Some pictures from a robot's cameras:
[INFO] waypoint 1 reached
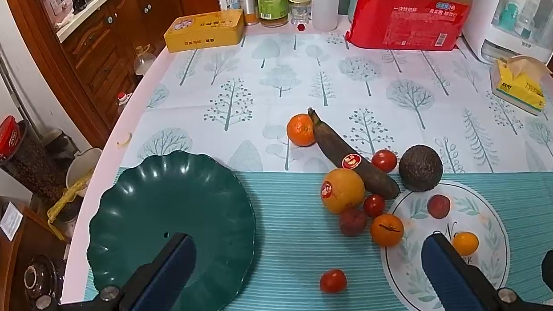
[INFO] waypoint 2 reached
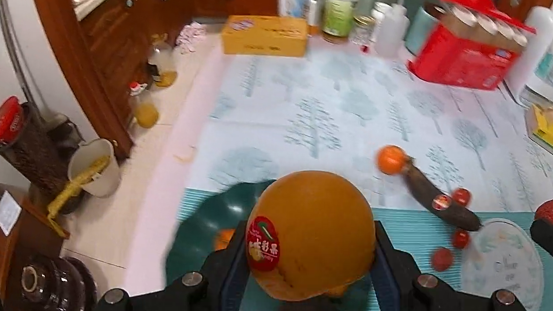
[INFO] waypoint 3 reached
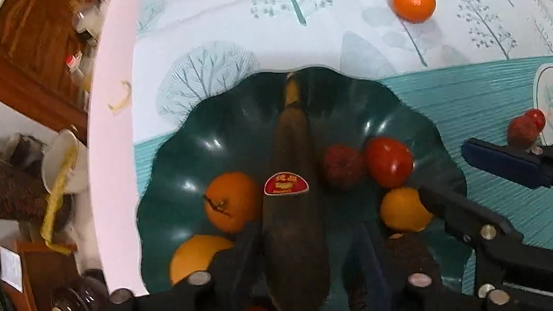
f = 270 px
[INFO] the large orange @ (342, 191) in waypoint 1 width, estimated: 53 mm
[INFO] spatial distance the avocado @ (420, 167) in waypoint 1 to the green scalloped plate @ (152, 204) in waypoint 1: 355 mm
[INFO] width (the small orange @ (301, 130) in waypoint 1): 38 mm
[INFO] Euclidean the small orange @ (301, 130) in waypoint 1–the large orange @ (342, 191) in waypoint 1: 112 mm
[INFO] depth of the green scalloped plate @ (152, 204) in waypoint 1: 328 mm
